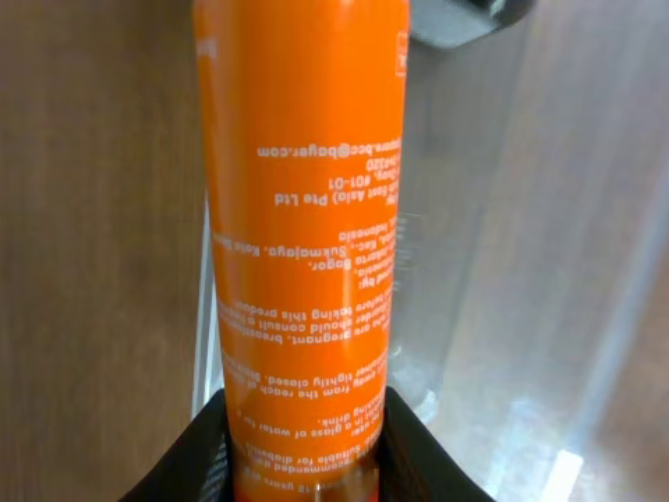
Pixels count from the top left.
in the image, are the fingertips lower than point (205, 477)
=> No.
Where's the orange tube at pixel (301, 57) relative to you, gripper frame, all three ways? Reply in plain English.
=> Should be 0 mm left, 69 mm up and 11 mm back.
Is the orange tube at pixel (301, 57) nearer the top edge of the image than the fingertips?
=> Yes.
